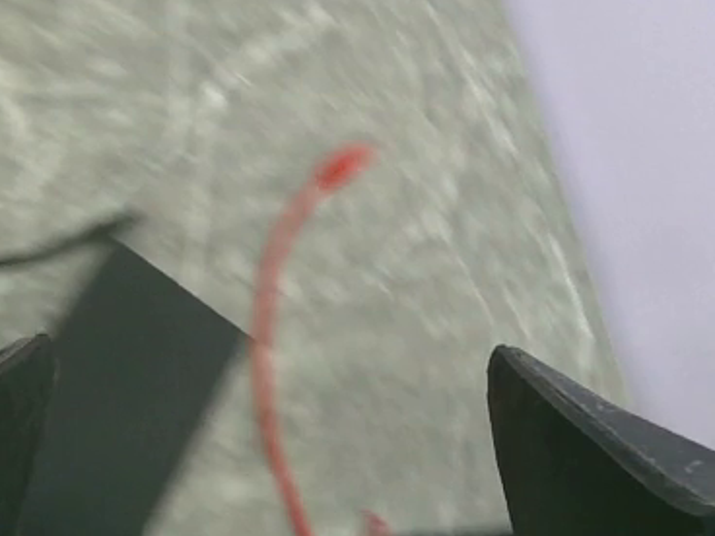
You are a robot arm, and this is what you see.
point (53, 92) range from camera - 17.7 in
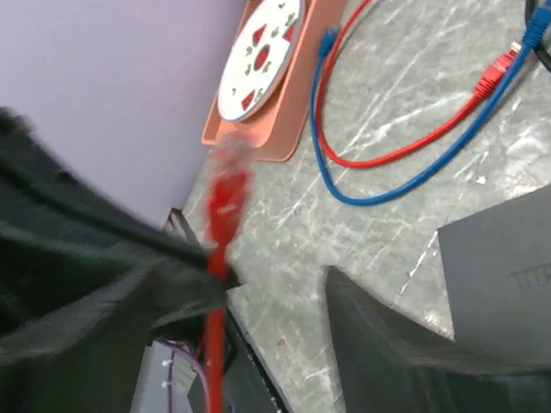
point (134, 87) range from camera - 27.9 in
